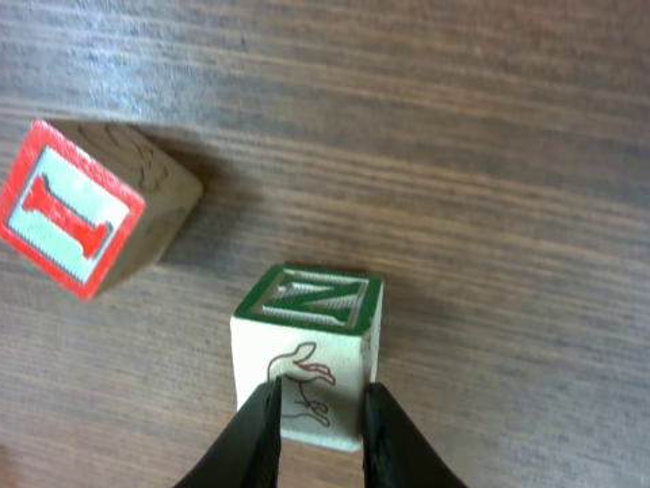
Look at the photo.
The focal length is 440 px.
Would turning the camera to the right make the red-faced cube located at x=99, y=195 drift toward the edge of the frame?
Answer: yes
If something were placed exactly halfway between the red-faced cube located at x=99, y=195 and the cream cube located at x=306, y=317, would it appear to the left of the red-faced cube located at x=99, y=195?
Answer: no
